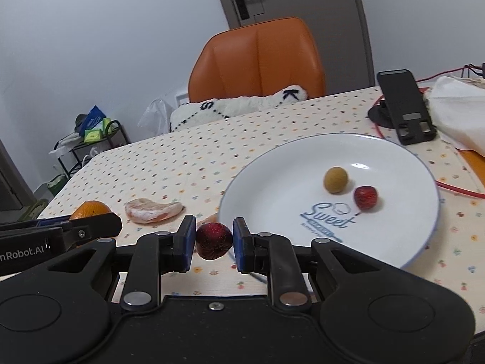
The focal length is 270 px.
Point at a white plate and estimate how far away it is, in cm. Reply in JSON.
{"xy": [280, 195], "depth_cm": 28.6}
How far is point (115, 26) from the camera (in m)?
1.611
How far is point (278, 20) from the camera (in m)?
0.748
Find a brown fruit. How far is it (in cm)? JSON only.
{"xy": [336, 179], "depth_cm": 25.4}
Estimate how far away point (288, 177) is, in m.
0.298
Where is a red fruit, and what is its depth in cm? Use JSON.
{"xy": [213, 235], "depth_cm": 12.4}
